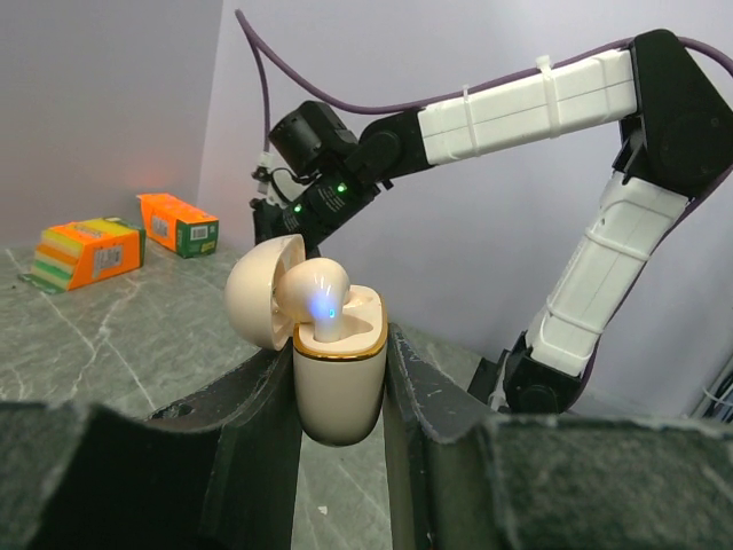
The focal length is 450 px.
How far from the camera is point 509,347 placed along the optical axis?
78.6 centimetres

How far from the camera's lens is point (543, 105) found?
1.269ft

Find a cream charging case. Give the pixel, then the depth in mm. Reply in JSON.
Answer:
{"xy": [338, 384], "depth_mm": 100}

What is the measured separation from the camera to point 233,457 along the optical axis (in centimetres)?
6.4

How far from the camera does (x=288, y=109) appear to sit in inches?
33.25

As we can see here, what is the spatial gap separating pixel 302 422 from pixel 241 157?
0.884 meters

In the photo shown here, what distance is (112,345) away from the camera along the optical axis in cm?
54.0

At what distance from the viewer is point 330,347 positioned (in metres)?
0.100

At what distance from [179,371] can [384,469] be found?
0.263 m

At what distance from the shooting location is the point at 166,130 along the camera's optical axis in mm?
853

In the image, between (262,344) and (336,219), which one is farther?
(336,219)

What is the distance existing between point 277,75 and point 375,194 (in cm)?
50.4

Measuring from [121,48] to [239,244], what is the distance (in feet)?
1.346

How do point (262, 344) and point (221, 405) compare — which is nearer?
point (221, 405)

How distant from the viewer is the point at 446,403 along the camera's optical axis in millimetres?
81

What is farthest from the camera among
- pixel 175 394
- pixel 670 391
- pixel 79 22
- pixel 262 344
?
pixel 670 391

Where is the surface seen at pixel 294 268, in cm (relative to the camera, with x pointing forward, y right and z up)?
(10.7, -1.7, 0.2)

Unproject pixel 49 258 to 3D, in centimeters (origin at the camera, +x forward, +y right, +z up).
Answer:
(62.3, -44.3, 2.7)
